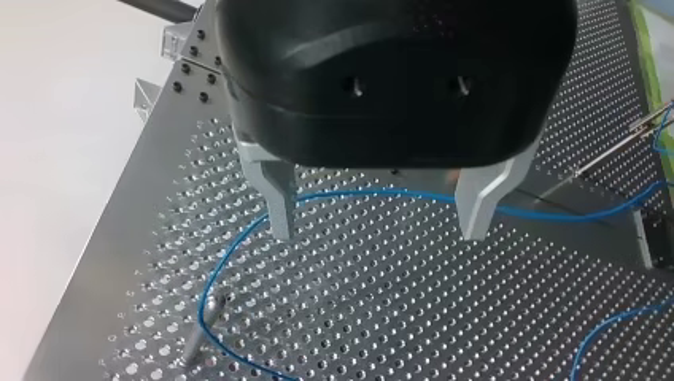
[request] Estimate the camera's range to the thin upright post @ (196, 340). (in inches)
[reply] 13.9 in
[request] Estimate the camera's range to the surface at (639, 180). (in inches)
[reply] 31.3 in
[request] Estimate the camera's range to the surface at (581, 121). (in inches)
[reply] 32.0 in
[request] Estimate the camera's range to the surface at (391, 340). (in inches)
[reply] 19.5 in
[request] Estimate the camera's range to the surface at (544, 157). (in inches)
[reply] 28.8 in
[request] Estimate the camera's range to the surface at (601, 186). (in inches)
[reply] 29.6 in
